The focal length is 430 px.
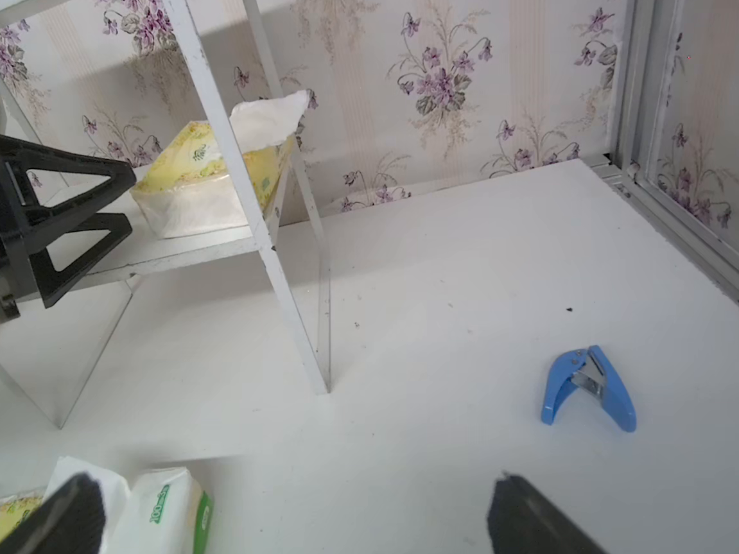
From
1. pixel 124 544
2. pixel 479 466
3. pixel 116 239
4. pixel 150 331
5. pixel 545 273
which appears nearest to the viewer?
pixel 124 544

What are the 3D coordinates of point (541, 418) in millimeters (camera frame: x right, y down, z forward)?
(119, 94, 348)

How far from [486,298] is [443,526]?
205mm

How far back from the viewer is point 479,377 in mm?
381

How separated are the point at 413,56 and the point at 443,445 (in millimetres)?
436

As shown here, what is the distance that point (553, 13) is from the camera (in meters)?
0.558

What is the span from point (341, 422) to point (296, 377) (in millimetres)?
66

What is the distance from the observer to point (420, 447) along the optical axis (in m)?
0.343

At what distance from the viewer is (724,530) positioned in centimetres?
28.7

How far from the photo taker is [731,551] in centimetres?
28.0

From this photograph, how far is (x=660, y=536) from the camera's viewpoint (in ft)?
0.944

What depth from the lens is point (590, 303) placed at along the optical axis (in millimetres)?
421

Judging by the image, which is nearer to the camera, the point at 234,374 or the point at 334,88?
the point at 234,374

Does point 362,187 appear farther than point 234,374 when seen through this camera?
Yes

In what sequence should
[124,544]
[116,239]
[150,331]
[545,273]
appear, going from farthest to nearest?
[150,331]
[545,273]
[116,239]
[124,544]

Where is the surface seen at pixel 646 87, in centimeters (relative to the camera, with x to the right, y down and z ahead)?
(32.6, -21.6, 58.6)

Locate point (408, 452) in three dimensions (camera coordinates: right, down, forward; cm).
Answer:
(2.5, 12.2, 34.1)

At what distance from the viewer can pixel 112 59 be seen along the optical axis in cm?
50.7

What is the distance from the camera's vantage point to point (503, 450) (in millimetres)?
334

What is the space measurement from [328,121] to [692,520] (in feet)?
1.640

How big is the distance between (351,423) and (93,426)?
26.4 cm

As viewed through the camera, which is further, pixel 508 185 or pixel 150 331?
pixel 508 185

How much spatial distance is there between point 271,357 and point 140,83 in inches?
15.68
